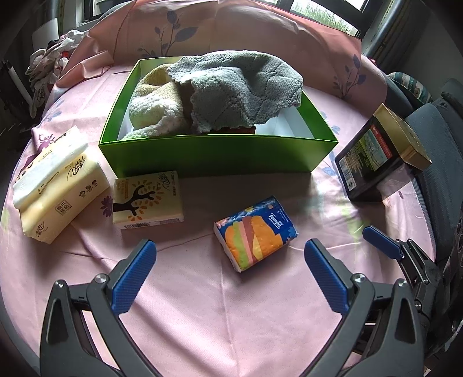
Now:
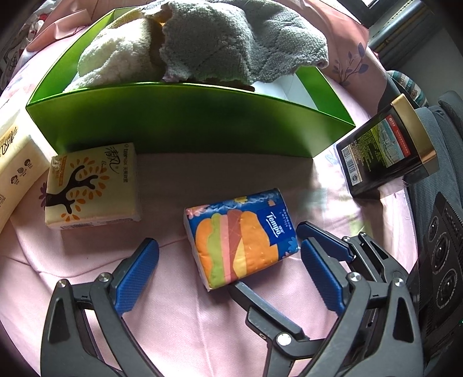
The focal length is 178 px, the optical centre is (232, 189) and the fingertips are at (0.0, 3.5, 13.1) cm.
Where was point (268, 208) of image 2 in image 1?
[268, 211]
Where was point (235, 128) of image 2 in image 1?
[245, 158]
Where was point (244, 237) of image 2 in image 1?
[256, 232]
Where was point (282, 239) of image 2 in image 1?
[282, 229]
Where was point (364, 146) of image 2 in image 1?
[355, 156]
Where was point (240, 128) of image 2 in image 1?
[248, 158]
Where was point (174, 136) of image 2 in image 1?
[203, 166]
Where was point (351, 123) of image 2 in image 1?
[335, 141]
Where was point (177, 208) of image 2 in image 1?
[208, 213]
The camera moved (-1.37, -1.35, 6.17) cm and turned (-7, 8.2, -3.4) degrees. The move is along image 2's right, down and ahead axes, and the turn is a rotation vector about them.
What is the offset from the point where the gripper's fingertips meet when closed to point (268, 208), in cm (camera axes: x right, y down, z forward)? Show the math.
Match in image 1: (268, 211)
Lens distortion: small
With the camera's turn undone = (268, 211) rotated by (7, -8.2, 3.4) degrees = (241, 190)
Disparity in x = 241 - 268 = -27 px
Pixels from centre = 241 - 232 = 9 px
Depth = (focal length × move right - pixels from centre × move ahead) / disparity = (178 × (-1.37) - 9 × 6.17) / (-27) = (-243.86 - 55.53) / (-27) = -299.39 / (-27) = 11.1 cm
Right of the camera = (x - centre x) × depth / focal length = (268 - 232) × 11.1 / 178 = 2.2 cm
Down from the camera = (y - centre y) × depth / focal length = (208 - 189) × 11.1 / 178 = 1.2 cm
From the fingertips = (right, down, depth) - fingertips = (2.2, 1.2, 11.1) - (0.0, 3.5, 13.1) = (2.2, -2.3, -2.0) cm
Would closing now pinch that exact spot? no
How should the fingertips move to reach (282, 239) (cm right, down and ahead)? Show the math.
Match in image 1: (282, 229)
Lens distortion: small
With the camera's turn undone = (282, 229) rotated by (7, -8.2, 3.4) degrees = (253, 208)
Disparity in y = 208 - 239 = -31 px
Pixels from centre = 208 - 189 = 19 px
Depth = (focal length × move down - pixels from centre × move ahead) / disparity = (178 × (-1.35) - 19 × 6.17) / (-31) = (-240.3 - 117.23) / (-31) = -357.53 / (-31) = 11.5 cm
Right of the camera ≈ 3.4 cm
Down from the camera ≈ 3.4 cm
From the fingertips = (right, down, depth) - fingertips = (3.4, 3.4, 11.5) - (0.0, 3.5, 13.1) = (3.4, -0.1, -1.6) cm
Would closing now pinch that exact spot? maybe
